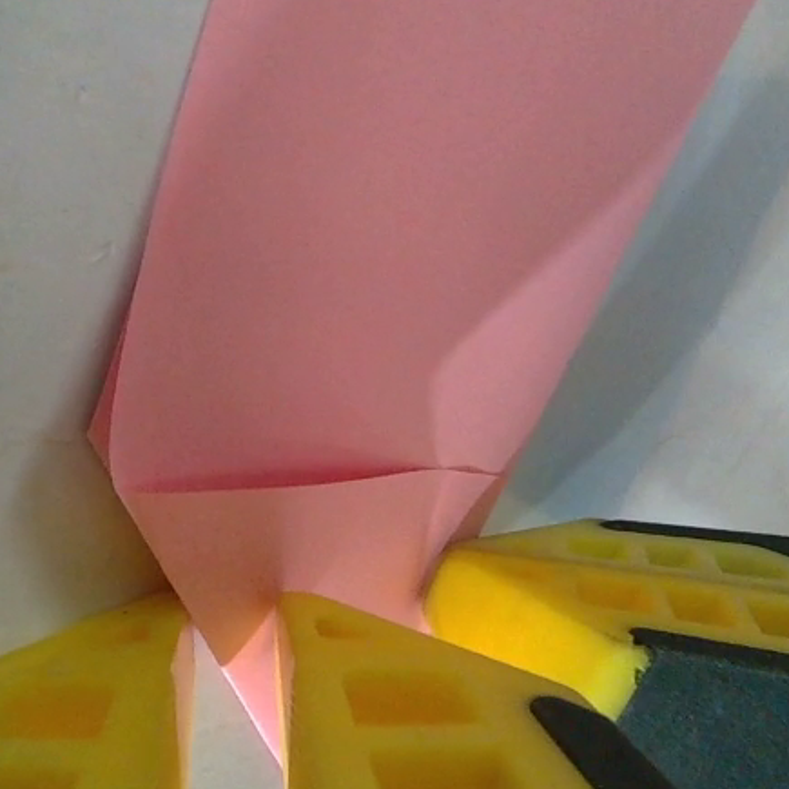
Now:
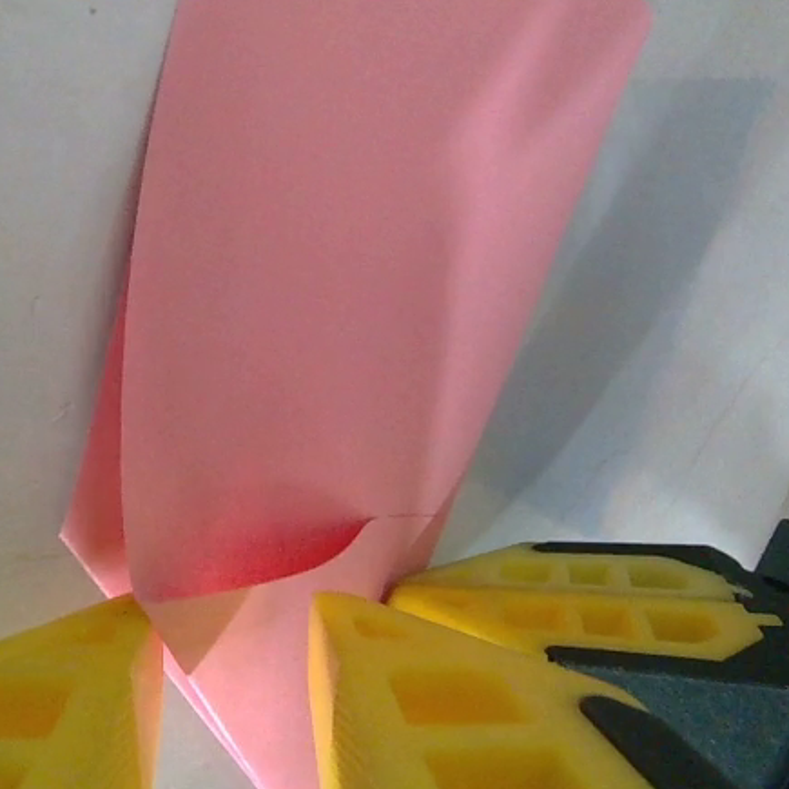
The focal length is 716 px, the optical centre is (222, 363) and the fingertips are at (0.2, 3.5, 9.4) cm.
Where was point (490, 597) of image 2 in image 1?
[560, 571]
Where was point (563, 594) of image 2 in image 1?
[641, 574]
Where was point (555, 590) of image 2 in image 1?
[633, 569]
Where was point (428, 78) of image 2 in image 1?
out of view
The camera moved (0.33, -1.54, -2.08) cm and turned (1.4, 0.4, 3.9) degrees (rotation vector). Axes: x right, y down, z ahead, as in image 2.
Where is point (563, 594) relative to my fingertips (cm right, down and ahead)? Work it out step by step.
In image 1: (641, 574)
Lens distortion: small
Without the rotation = (641, 574) rotated by (-1.4, -0.4, -3.9) degrees = (651, 563)
Disparity in x = 651 - 563 = 88 px
Pixels from centre = 651 - 222 = 429 px
Depth = (focal length × move right - pixels from centre × move ahead) / disparity = (716 × 0.33 - 429 × (-2.08)) / 88 = (236.28 - (-892.32)) / 88 = 1128.6 / 88 = 12.8 cm
Right of the camera = (x - centre x) × depth / focal length = (563 - 222) × 12.8 / 716 = 6.1 cm
Down from the camera = (y - centre y) × depth / focal length = (594 - 363) × 12.8 / 716 = 4.1 cm
From the fingertips = (right, down, depth) - fingertips = (6.1, 4.1, 12.8) - (0.2, 3.5, 9.4) = (5.9, 0.6, 3.4) cm
Between the fingers? no
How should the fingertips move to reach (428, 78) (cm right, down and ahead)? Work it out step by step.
In image 1: out of view, so can't triangulate
Depth by eye ≈ 10.5 cm
Right of the camera = (x - centre x) × depth / focal length = (428 - 222) × 10.5 / 716 = 3.0 cm
Down from the camera = (y - centre y) × depth / focal length = (78 - 363) × 10.5 / 716 = -4.2 cm
From the fingertips = (right, down, depth) - fingertips = (3.0, -4.2, 10.5) - (0.2, 3.5, 9.4) = (2.8, -7.7, 1.1) cm
Between the fingers? no
